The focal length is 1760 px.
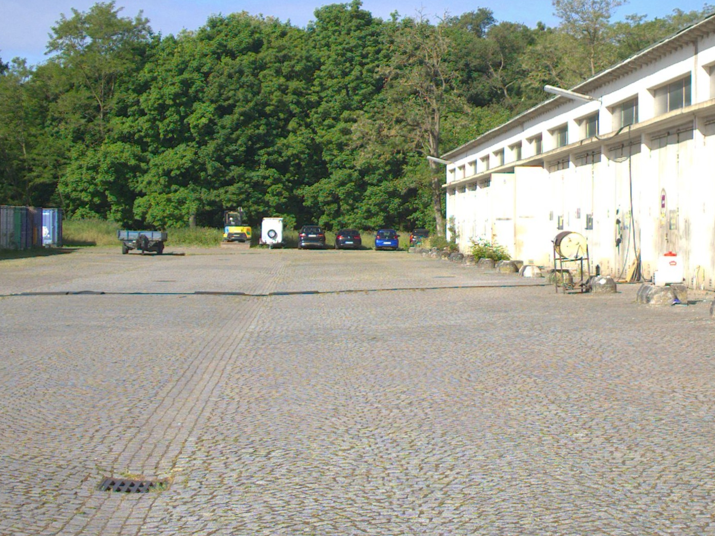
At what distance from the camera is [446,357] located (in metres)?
19.8

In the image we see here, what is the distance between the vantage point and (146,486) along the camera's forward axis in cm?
1129

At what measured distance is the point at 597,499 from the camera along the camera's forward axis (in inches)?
383

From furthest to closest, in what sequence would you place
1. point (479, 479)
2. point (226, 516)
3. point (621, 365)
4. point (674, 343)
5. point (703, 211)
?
point (703, 211)
point (674, 343)
point (621, 365)
point (479, 479)
point (226, 516)

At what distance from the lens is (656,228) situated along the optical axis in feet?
144

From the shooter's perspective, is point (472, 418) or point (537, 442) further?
point (472, 418)

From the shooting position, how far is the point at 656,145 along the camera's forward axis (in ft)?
144

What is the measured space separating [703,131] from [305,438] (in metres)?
28.0

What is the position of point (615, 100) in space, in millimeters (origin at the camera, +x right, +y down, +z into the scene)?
(7360, -4738, 50010)

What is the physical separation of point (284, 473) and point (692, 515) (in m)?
2.99

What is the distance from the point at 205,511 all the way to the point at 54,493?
3.67 feet

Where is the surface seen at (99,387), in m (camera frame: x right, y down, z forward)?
(-2.43, 1.13, 16.72)

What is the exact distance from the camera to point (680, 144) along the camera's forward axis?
41866 millimetres

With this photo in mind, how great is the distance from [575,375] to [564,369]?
621 millimetres

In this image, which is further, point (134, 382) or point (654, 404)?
point (134, 382)

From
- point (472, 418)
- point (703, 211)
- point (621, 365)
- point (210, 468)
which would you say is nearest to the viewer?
point (210, 468)

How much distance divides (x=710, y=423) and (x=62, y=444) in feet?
15.6

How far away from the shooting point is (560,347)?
68.9ft

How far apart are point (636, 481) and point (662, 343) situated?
36.9ft

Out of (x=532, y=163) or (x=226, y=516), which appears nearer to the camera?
(x=226, y=516)

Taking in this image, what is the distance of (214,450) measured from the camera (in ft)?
40.7

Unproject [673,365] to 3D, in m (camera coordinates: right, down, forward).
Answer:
(3.30, 1.01, 18.35)

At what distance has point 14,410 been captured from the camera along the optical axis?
47.9 ft
